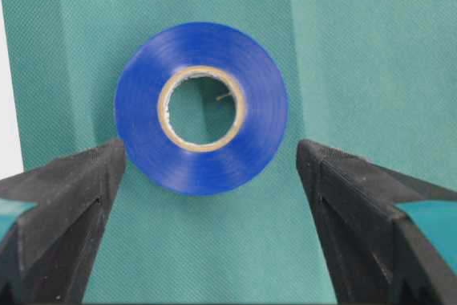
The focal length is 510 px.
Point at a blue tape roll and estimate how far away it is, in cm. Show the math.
Pixel: (204, 46)
Endpoints: (140, 169), (262, 48)
Apparent span = √((262 - 140)² + (169 - 48)²) = 172 px
Physical span ≈ 7.4 cm
Depth = focal length · physical span / apparent span = 510 · 7.4 / 172 = 21.9 cm
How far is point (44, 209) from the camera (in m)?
0.111
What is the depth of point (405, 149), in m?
0.236
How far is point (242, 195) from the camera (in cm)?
23.6
